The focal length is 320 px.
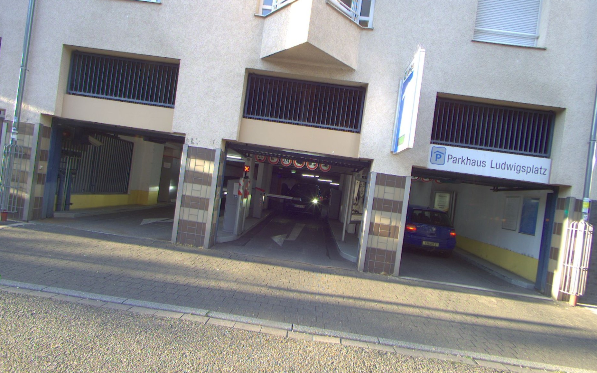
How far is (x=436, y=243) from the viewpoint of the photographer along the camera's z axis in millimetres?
8960

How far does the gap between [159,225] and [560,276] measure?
31.2ft

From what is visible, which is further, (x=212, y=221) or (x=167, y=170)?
(x=167, y=170)

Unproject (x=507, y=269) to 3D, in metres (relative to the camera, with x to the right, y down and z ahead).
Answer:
(5.60, 2.15, 8.48)

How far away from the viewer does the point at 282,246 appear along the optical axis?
8.30m

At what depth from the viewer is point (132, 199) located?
11.3m

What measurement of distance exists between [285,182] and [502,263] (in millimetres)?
27275

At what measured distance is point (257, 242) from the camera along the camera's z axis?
8.38 m

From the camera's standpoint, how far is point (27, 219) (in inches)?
269

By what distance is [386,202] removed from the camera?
6.50 m

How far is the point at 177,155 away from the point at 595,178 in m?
14.2

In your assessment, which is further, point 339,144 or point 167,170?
point 167,170

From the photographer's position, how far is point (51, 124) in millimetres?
7194

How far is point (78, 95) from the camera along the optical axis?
703 cm

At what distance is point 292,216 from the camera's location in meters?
15.3

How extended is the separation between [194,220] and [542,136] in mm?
7523

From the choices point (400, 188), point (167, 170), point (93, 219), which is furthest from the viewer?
point (167, 170)

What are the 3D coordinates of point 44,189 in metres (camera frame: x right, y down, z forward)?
(-5.75, 0.07, 7.16)

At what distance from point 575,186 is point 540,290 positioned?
228 cm

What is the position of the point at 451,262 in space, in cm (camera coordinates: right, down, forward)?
(442, 213, 914)

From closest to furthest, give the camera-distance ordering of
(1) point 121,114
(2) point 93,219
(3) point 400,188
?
1. (3) point 400,188
2. (1) point 121,114
3. (2) point 93,219

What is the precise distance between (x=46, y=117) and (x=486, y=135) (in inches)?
409
